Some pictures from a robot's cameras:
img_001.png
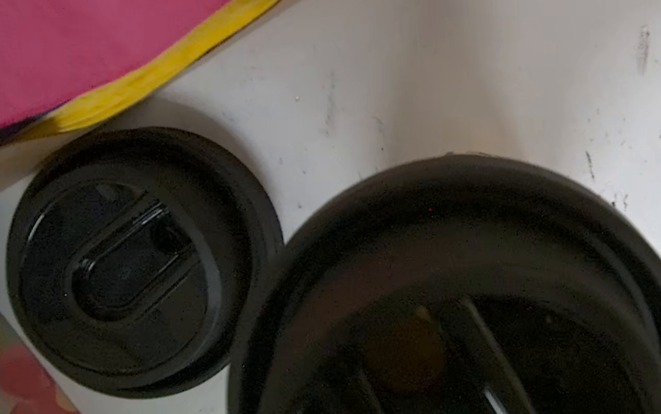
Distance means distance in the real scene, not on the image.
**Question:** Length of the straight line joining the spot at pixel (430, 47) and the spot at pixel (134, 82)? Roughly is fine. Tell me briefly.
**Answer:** Close to 4 inches.

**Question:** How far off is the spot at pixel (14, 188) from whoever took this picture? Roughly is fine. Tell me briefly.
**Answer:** Depth: 9 inches.

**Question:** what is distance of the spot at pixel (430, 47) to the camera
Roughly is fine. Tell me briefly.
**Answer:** That's 7 inches.

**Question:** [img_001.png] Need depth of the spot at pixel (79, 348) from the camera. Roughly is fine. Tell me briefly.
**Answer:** Somewhere near 8 inches.

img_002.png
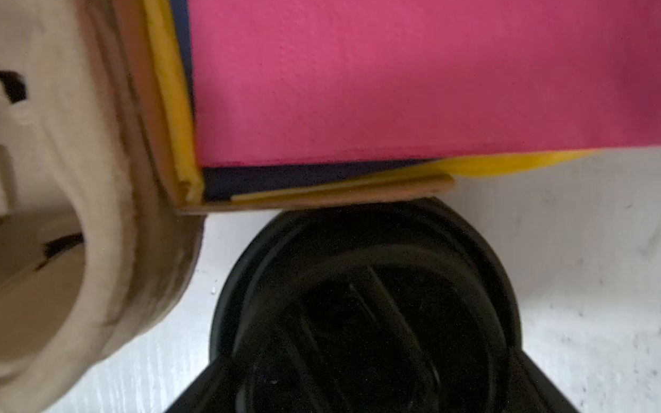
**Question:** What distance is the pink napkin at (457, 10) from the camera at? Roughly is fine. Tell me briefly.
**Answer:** That's 3 inches.

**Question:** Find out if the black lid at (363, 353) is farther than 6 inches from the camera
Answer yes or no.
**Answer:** No.

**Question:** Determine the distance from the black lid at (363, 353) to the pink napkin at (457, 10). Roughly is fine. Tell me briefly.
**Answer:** 3 inches or so.

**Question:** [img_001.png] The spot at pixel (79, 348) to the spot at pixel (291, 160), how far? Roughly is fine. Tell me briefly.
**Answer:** Best guess: 4 inches.

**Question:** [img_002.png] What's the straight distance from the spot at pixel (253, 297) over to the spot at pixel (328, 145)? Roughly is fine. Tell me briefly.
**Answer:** The distance is about 2 inches.

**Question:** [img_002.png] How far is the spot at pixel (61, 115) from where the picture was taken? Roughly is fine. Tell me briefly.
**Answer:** 3 inches, roughly.

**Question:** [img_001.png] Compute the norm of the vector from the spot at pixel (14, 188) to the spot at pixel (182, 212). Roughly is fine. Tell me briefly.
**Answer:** Approximately 3 inches.

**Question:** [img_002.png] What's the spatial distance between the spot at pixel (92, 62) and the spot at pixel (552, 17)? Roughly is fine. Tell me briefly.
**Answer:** About 3 inches, straight-line.

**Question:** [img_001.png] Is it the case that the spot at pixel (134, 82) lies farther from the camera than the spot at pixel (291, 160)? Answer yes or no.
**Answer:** No.

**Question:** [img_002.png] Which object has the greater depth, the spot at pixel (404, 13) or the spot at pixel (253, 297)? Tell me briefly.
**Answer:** The spot at pixel (253, 297) lies farther out.

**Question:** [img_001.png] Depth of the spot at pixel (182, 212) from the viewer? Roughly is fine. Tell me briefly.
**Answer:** Around 7 inches.

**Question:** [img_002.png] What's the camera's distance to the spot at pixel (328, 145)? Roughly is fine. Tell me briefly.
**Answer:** Approximately 3 inches.

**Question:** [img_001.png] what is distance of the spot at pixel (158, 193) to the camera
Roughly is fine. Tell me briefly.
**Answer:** Roughly 7 inches from the viewpoint.

